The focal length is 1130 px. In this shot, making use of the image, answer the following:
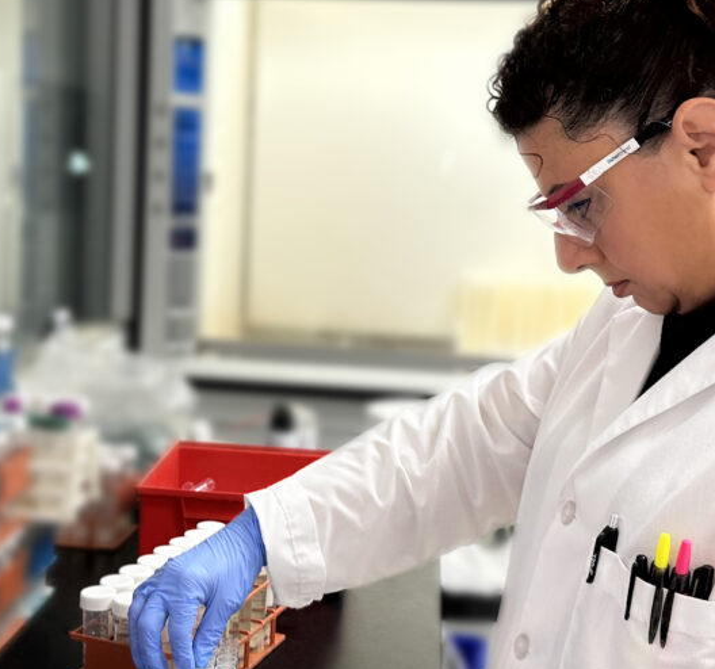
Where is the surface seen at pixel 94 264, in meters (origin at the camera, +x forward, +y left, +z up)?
(3.03, 0.69, 0.19)

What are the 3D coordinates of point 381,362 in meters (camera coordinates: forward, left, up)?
(3.02, -0.07, -0.07)

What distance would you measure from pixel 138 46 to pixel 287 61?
40 cm

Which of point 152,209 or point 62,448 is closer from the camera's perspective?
point 62,448

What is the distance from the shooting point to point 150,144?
2931mm

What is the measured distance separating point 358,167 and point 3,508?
1.52 meters

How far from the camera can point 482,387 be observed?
1170 mm

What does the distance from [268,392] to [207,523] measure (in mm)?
1839

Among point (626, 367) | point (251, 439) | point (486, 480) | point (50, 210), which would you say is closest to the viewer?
point (626, 367)

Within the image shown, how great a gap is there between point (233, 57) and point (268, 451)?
80.0 inches

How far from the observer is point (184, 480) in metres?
1.28

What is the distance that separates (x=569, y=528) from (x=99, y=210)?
92.6 inches

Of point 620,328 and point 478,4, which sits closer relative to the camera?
point 620,328

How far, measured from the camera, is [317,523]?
1.07 meters

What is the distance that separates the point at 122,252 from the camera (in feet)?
10.3

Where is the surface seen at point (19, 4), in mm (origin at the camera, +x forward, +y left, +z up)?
(2416, 711, 699)

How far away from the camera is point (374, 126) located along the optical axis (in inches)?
119

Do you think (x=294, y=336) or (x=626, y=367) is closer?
(x=626, y=367)

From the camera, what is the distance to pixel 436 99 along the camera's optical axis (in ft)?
9.82

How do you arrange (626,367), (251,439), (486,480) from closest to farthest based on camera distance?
1. (626,367)
2. (486,480)
3. (251,439)

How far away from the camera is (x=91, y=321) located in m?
3.04

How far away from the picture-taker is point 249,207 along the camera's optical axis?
3.09 meters

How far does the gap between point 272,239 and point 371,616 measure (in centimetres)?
199
